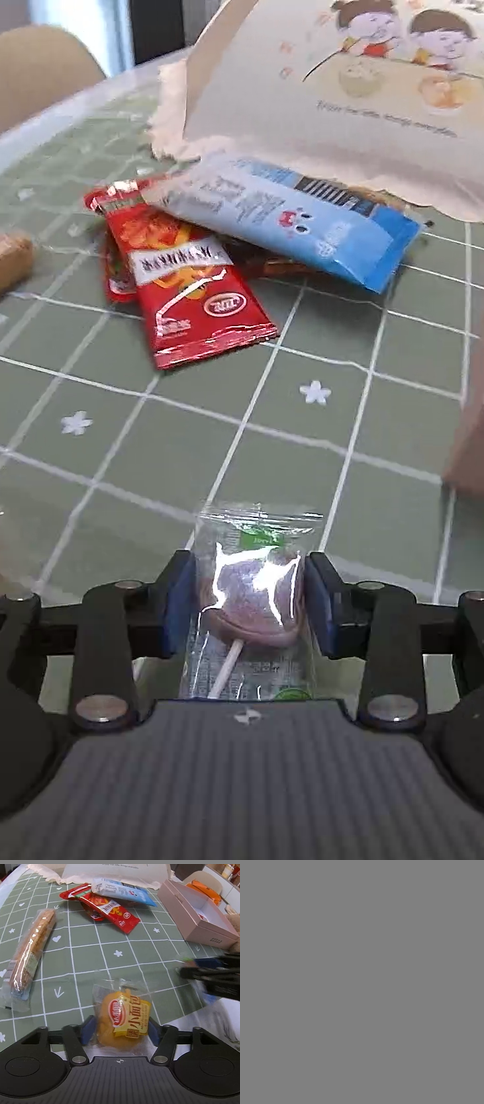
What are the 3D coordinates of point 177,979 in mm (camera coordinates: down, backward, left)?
(-8, -222, -98)

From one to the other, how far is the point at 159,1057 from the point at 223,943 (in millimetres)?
386

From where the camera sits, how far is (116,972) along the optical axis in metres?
0.20

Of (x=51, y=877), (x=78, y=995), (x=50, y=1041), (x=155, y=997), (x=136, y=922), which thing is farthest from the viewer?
(x=51, y=877)

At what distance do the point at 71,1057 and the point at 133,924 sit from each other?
0.25 metres

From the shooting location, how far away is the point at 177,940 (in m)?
0.27

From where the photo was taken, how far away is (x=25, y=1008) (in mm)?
147

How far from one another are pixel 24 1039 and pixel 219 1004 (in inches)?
12.05

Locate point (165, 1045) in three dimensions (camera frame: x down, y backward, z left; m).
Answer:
(0.036, -0.072, -0.026)

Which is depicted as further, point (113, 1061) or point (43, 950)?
point (43, 950)

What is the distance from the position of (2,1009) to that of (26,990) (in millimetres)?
51

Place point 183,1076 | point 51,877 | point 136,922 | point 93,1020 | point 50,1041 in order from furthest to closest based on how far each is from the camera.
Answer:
point 51,877
point 136,922
point 93,1020
point 50,1041
point 183,1076

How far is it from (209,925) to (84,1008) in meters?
0.29

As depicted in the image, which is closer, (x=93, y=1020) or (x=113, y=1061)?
(x=113, y=1061)

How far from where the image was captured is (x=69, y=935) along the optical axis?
213mm

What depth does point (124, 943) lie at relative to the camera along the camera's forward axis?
229 mm

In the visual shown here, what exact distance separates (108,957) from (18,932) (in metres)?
0.18

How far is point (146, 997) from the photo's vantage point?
0.19 m

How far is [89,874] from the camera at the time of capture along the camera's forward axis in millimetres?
310

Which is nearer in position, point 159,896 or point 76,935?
point 76,935

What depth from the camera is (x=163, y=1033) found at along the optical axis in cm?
9.5

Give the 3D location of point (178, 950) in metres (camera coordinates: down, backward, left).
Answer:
(-0.067, -0.255, -0.117)

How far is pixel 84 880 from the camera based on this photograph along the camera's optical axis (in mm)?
310
